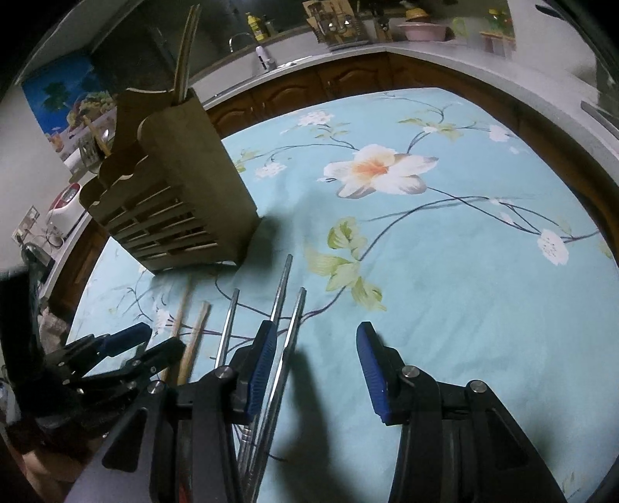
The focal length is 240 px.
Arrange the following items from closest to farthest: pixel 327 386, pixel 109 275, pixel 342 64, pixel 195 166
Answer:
pixel 327 386 < pixel 195 166 < pixel 109 275 < pixel 342 64

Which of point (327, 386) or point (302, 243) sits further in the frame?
point (302, 243)

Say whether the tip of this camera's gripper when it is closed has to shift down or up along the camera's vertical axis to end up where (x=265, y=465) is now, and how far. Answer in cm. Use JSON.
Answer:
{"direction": "down", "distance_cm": 7.5}

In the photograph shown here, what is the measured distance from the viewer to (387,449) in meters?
0.087

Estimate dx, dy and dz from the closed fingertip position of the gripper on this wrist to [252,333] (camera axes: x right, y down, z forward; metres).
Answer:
(-0.042, 0.009, 0.022)

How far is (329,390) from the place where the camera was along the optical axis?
4.52 inches

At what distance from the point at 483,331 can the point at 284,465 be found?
0.130 metres

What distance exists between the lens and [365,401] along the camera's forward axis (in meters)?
0.106

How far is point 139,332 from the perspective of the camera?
170 mm

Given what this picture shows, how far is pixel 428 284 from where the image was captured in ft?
0.427

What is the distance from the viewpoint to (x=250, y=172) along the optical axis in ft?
0.950

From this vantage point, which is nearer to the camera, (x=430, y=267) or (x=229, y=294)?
(x=430, y=267)

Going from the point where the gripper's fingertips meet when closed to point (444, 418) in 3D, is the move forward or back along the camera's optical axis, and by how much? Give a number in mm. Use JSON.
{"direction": "back", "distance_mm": 67}

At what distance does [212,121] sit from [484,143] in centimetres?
134.4

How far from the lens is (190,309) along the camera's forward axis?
0.183 meters

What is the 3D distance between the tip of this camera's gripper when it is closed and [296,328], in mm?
18

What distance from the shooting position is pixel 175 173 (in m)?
0.125

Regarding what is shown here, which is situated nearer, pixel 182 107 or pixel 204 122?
pixel 182 107

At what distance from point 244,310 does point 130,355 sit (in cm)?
14.7

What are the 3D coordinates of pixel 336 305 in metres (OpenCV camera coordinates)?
(0.014, 0.024, 0.143)

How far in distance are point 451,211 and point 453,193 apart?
0.072 ft

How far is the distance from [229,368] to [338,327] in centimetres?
7.1

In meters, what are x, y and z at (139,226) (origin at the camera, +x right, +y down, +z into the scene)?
(-0.153, -0.035, 0.165)

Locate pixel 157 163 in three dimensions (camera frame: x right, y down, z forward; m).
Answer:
(-0.097, -0.063, 0.114)

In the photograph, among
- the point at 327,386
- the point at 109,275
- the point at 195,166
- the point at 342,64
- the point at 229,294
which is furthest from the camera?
the point at 342,64

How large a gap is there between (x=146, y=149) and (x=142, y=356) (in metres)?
0.138

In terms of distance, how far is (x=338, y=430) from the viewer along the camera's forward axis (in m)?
0.101
